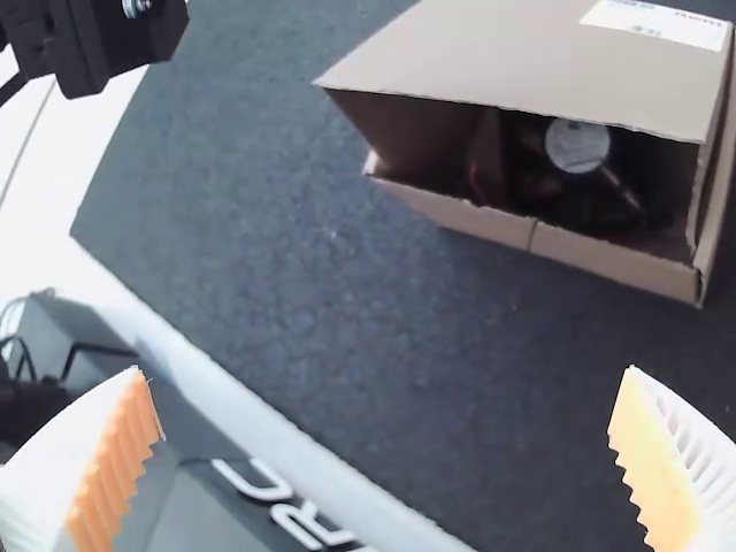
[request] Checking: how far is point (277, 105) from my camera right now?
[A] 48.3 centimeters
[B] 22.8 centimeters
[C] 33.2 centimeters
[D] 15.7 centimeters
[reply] A
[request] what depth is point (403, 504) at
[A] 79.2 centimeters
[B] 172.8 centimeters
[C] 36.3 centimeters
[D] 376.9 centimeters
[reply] C
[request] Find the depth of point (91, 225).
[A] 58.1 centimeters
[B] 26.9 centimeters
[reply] A
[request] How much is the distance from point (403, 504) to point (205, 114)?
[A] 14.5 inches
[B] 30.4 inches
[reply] A
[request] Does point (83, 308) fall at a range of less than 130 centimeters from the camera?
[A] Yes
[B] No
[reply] A
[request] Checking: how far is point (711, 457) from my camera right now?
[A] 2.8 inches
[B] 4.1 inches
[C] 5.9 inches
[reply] B
